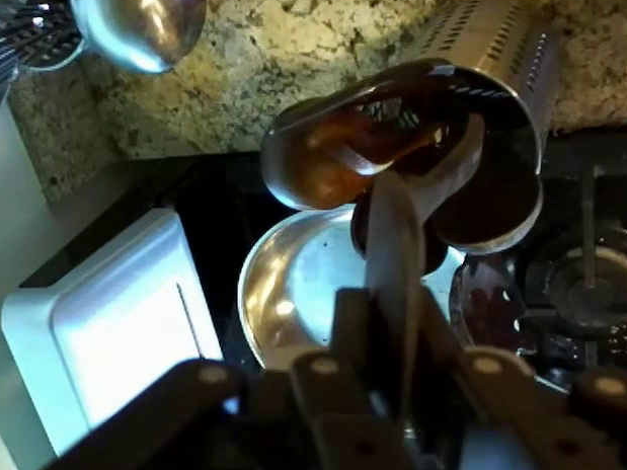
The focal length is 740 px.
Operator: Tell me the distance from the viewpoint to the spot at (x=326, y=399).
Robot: 0.118 m.
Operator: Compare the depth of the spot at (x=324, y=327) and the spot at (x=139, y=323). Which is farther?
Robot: The spot at (x=324, y=327).
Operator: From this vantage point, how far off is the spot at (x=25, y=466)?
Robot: 0.664 m.
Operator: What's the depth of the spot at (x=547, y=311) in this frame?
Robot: 0.709 m.
